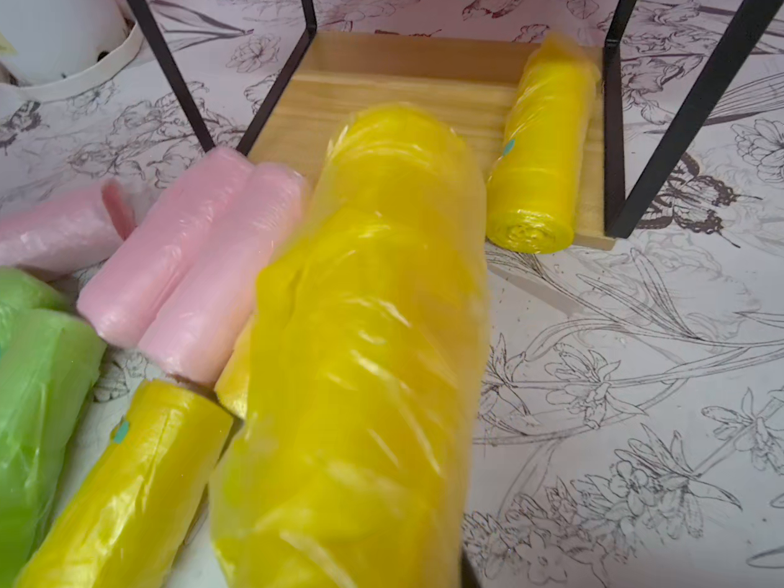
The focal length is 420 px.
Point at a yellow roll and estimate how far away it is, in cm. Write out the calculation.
Position in the image: (90, 581)
Edge pixels: (63, 512), (169, 569)
Apparent span = √((169 − 63)² + (569 − 512)²) = 120 px
Real span ≈ 5.4 cm
Distance from the camera = focal length × real span / apparent span = 420 × 5.4 / 120 = 18.9 cm
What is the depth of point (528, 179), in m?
0.247
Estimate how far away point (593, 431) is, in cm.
22.1
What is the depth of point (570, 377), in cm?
23.7
